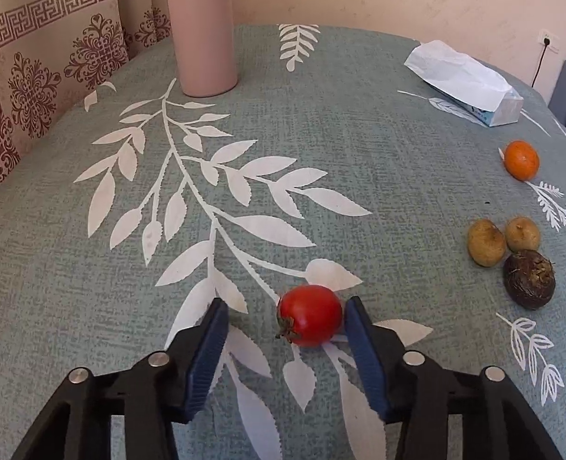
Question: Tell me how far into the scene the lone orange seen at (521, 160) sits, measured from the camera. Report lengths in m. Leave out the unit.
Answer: 0.187

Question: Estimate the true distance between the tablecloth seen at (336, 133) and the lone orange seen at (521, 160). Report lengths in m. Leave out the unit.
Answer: 0.177

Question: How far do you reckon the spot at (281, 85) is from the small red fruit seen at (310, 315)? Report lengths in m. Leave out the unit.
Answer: 0.253

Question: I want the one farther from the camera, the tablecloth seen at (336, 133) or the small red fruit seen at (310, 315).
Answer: tablecloth

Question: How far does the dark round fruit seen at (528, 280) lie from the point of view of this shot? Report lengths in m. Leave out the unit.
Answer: 0.119

